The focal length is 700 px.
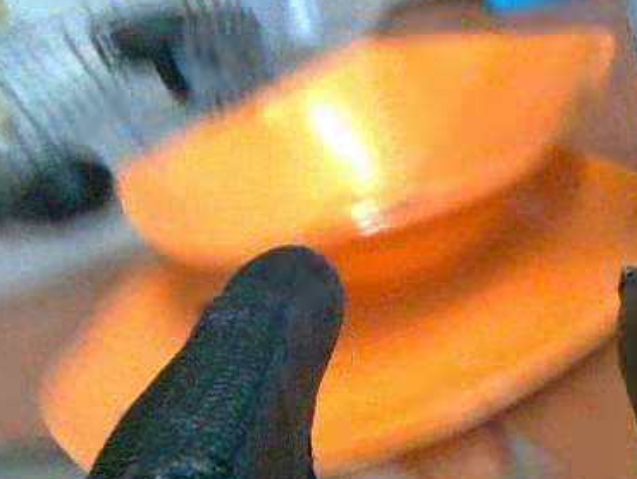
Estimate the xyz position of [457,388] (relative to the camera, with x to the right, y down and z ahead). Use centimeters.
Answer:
(4.2, 4.5, 20.5)

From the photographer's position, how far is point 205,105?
52.2 cm

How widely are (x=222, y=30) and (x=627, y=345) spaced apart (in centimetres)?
50.0

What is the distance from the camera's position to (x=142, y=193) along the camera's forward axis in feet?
0.954

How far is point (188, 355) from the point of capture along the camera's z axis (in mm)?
73

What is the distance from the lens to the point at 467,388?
0.665 ft

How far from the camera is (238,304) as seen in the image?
81 mm

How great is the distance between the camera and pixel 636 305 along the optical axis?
9.0cm

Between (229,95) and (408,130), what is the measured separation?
23.4cm

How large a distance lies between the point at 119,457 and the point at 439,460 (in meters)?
0.150

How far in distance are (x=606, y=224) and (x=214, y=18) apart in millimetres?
380

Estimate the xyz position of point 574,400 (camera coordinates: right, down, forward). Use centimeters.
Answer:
(7.6, 4.8, 19.9)

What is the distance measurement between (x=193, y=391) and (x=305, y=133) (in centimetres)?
29.1

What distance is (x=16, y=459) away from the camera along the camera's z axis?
281mm

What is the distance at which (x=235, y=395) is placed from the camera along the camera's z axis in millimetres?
67

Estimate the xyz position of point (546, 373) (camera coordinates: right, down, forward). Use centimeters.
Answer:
(6.7, 4.0, 19.8)

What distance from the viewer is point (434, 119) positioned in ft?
1.101

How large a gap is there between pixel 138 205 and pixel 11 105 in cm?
27.1
